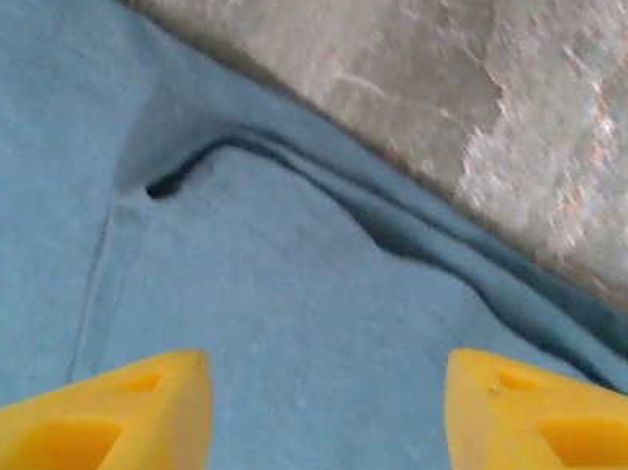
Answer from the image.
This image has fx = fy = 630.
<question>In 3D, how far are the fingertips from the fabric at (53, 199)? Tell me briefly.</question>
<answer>The fingertips are 10.5 centimetres from the fabric at (53, 199).</answer>
